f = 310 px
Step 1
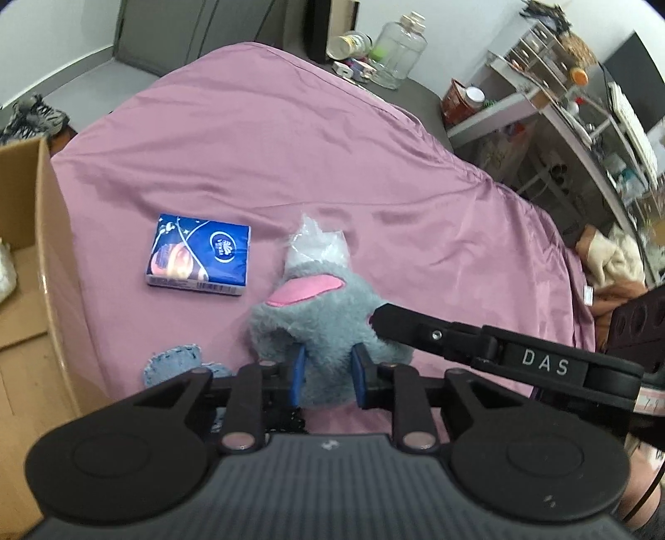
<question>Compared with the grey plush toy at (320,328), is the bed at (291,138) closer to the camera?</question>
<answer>No</answer>
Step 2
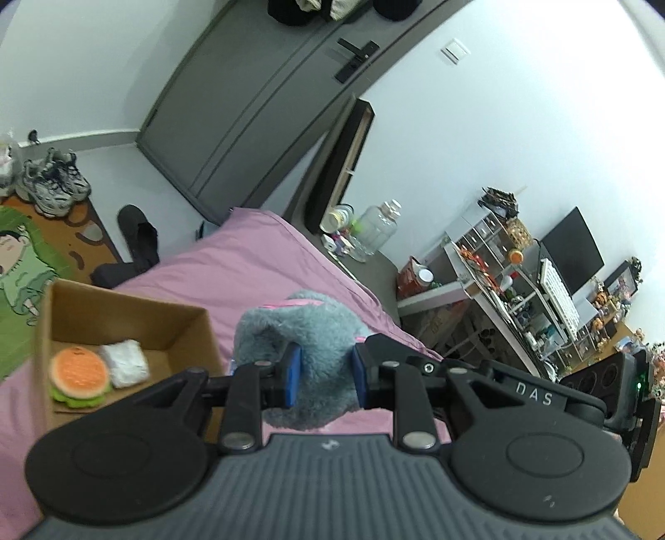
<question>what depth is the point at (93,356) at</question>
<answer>About 210 millimetres</answer>
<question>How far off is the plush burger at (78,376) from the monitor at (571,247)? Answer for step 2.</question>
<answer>About 1512 millimetres</answer>
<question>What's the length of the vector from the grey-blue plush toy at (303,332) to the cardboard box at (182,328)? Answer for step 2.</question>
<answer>About 200 millimetres</answer>
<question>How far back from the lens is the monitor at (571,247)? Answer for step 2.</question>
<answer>About 1019 millimetres</answer>
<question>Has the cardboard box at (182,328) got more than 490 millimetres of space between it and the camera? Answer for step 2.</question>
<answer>No</answer>
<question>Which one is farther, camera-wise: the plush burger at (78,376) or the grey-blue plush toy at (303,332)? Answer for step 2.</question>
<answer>The plush burger</answer>
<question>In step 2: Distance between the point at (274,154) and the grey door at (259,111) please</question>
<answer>About 201 millimetres</answer>
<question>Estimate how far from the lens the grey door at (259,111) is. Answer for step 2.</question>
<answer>About 1127 millimetres</answer>
